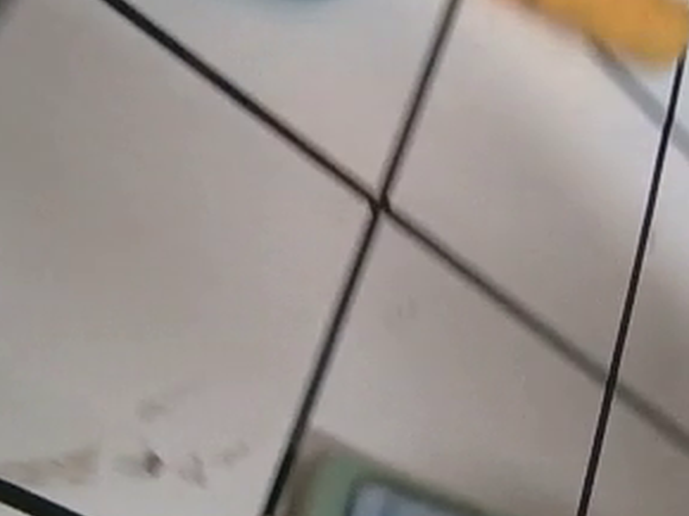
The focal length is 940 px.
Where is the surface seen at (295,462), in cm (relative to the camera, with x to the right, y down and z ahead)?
(-1.1, 4.6, 20.8)

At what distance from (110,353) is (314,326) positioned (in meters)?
0.051

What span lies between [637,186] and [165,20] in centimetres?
17.2

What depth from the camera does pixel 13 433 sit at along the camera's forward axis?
6.70 inches

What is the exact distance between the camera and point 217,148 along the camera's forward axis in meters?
0.210

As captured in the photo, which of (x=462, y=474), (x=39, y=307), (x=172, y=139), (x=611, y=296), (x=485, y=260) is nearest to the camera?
(x=39, y=307)

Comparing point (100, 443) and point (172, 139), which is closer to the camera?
point (100, 443)

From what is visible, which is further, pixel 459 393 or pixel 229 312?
pixel 459 393

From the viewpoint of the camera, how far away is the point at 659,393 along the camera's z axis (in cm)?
29.8

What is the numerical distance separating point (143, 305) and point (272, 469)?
0.046m

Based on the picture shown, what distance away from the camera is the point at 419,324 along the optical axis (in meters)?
0.239

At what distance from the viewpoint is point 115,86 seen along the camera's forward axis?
0.197 m

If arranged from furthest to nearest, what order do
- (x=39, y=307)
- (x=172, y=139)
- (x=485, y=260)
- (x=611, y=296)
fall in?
(x=611, y=296) → (x=485, y=260) → (x=172, y=139) → (x=39, y=307)

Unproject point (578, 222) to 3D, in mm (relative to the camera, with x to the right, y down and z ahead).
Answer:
(71, -11, 287)

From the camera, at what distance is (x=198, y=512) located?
0.191m

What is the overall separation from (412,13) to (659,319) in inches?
5.09

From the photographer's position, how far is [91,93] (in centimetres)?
19.4

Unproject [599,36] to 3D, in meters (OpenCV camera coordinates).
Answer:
(0.078, -0.067, 0.290)

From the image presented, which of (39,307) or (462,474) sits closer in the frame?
(39,307)

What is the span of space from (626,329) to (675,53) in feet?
0.290

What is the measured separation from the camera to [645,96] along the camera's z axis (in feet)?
1.058

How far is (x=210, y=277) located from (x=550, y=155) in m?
0.126

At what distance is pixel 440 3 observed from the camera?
0.266 metres
